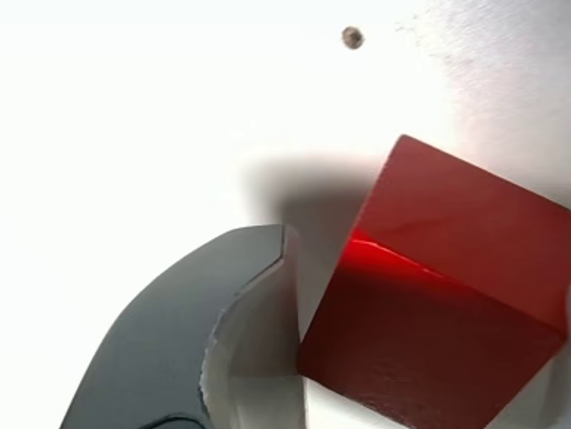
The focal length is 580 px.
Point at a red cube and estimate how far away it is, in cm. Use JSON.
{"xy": [441, 313], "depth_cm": 10.1}
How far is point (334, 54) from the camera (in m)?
0.124
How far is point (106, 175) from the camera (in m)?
0.167
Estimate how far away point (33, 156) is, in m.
0.173
